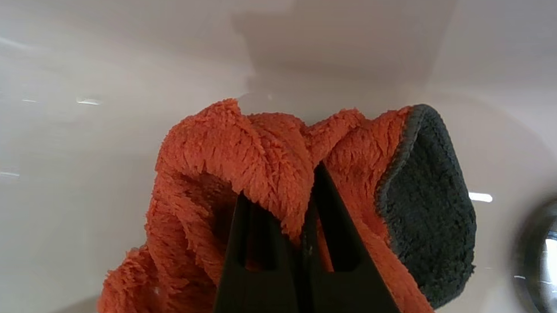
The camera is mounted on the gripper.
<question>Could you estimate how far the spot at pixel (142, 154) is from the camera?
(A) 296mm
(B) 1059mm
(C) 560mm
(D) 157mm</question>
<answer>D</answer>
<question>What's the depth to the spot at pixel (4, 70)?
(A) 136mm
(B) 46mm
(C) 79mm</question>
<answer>A</answer>
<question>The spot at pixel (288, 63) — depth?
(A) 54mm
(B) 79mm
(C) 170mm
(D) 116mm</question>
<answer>C</answer>
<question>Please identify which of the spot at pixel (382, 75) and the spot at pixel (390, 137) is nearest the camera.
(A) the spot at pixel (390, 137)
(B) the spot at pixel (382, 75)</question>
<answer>A</answer>
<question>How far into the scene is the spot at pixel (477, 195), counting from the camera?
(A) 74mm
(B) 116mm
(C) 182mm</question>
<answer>C</answer>
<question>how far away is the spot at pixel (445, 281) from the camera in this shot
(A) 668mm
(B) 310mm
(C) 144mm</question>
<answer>C</answer>
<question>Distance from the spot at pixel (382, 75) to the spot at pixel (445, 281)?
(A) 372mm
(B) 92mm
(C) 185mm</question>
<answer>B</answer>
